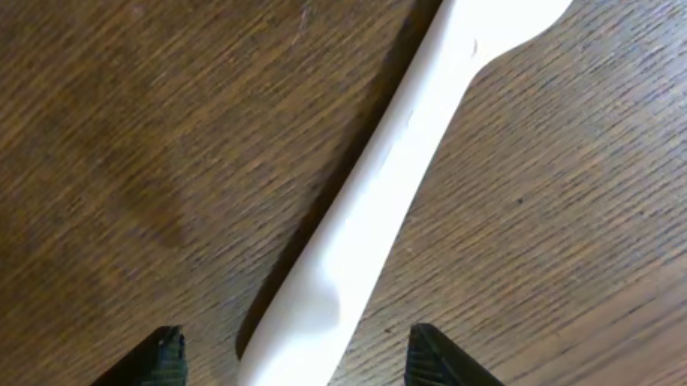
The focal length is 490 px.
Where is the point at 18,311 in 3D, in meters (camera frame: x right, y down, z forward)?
(-0.076, 0.028, 0.108)

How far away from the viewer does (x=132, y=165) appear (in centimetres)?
9.7

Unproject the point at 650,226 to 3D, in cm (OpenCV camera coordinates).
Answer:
(7.1, 0.8, 12.0)

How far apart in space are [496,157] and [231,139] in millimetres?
57

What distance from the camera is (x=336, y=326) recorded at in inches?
4.47

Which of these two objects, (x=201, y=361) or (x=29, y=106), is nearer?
(x=29, y=106)

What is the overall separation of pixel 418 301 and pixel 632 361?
6.4 cm

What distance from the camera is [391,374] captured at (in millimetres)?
129

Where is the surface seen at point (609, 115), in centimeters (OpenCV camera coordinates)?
(5.6, -1.6, 10.7)

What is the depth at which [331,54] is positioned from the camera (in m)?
0.094

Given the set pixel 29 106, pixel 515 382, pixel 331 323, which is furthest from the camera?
pixel 515 382

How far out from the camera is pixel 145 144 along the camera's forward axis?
9.6 cm

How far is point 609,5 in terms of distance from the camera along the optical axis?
0.098 meters

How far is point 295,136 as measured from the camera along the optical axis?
0.328 feet

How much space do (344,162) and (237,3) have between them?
38mm

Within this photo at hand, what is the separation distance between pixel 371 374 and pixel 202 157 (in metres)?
0.072

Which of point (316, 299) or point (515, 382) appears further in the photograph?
point (515, 382)

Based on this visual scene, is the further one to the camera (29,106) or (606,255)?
(606,255)

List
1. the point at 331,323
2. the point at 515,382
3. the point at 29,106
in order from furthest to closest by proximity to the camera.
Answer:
the point at 515,382
the point at 331,323
the point at 29,106

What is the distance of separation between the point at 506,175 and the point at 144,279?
0.085 m

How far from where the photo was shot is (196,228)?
10.5 centimetres

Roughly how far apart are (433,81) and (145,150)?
0.059 metres

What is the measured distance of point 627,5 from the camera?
0.323ft
